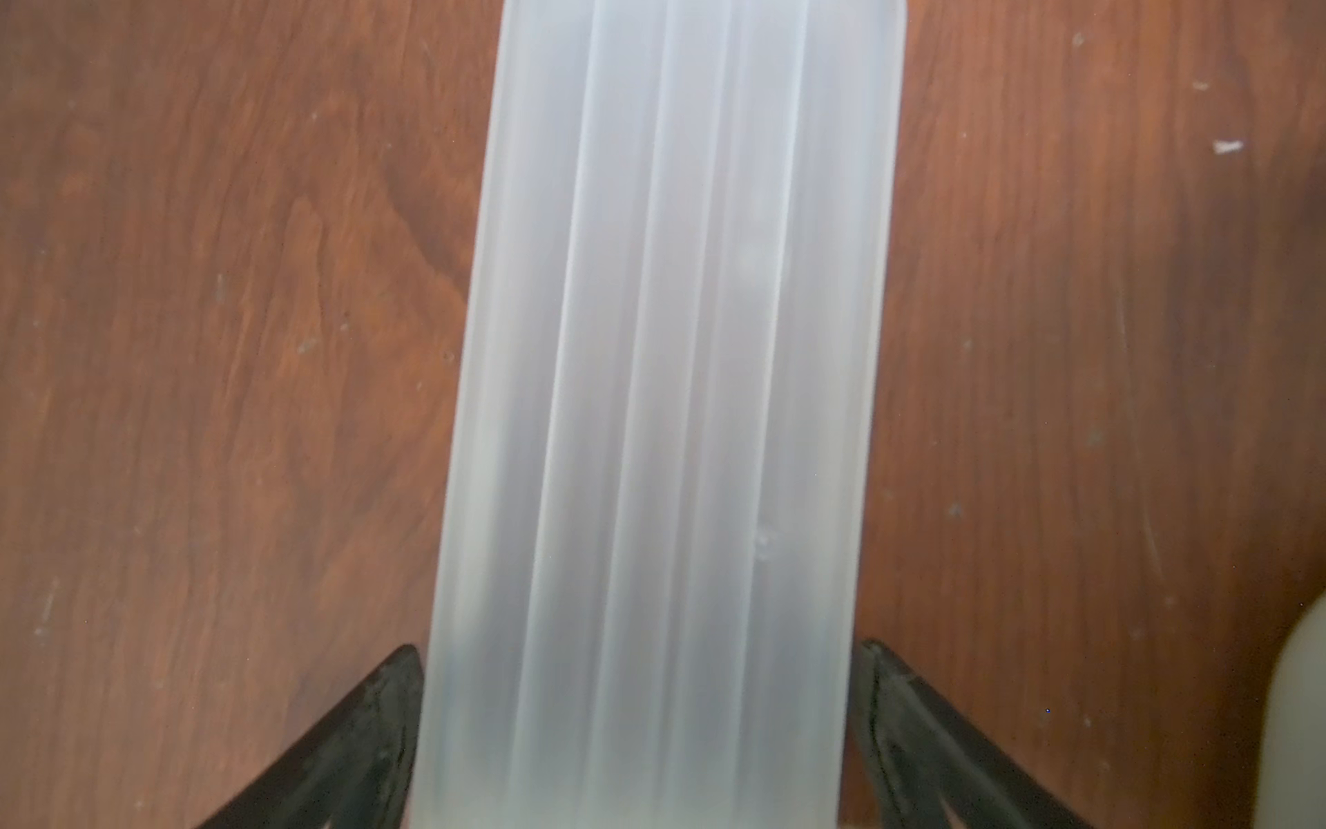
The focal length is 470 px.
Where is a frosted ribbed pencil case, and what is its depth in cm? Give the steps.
Pixel: (637, 683)
Edge pixels: (459, 395), (869, 432)
Span in the image = √((869 - 459)² + (432 - 395)²) = 412 px
Physical span ≈ 8.8 cm
Distance = focal length · physical span / span in the image = 470 · 8.8 / 412 = 10.0 cm
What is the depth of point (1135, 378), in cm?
9.6
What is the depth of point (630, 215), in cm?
10.2
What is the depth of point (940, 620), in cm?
9.5
